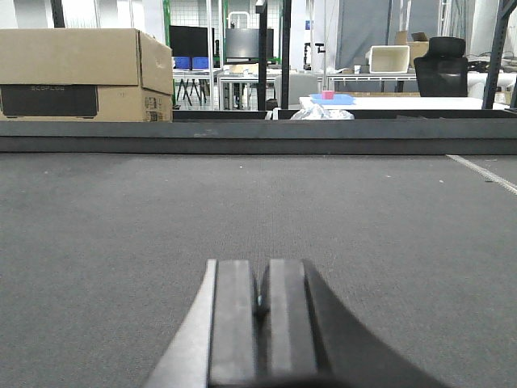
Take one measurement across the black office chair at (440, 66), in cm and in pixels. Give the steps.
Real span ≈ 39.2 cm
Edge pixels: (414, 66), (468, 66)
Apparent span = 468 − 414 = 54 px
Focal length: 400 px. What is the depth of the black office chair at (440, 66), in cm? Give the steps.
Distance from the camera = focal length × real span / apparent span = 400 × 39.2 / 54 = 290.4 cm
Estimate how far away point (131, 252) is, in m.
0.50
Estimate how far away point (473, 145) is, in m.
0.94
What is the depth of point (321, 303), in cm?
9.3
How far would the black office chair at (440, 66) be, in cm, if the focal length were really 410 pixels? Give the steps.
Distance from the camera = focal length × real span / apparent span = 410 × 39.2 / 54 = 297.6 cm
